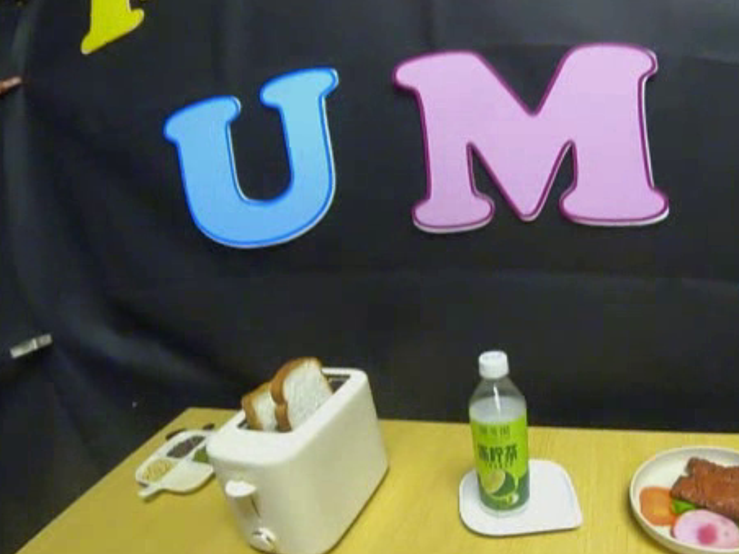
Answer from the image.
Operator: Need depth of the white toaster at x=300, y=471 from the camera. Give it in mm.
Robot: about 505 mm
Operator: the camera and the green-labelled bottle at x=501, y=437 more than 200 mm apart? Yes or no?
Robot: yes
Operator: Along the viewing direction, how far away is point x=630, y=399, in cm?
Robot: about 69.1 cm
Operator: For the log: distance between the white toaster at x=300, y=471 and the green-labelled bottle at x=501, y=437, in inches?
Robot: about 8.3 in
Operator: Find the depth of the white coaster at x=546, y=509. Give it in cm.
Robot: about 52.8 cm
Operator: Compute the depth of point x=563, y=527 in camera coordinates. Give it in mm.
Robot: about 484 mm
